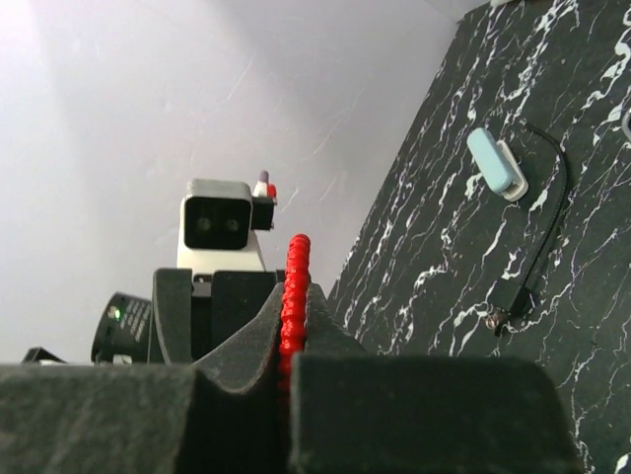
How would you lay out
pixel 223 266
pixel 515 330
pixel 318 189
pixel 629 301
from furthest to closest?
pixel 318 189 > pixel 515 330 > pixel 629 301 > pixel 223 266

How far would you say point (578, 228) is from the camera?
41.5cm

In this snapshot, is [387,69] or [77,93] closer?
[77,93]

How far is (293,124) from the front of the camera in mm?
806

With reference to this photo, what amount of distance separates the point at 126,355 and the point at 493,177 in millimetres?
421

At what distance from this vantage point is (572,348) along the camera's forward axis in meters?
0.371

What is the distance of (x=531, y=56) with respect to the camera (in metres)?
0.591

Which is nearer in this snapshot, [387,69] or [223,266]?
[223,266]

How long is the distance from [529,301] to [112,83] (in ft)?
2.266

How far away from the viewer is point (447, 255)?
1.880 ft

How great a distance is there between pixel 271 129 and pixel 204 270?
0.563 m

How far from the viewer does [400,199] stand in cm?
74.5

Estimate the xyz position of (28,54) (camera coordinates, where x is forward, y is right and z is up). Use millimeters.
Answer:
(660, -444, 281)

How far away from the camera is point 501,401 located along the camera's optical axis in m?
0.031

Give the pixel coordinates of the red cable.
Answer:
(296, 281)

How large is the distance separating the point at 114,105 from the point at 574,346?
0.726 metres

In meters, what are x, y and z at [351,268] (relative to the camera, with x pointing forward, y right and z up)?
(0.803, 0.067, -0.058)

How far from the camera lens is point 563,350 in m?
0.377
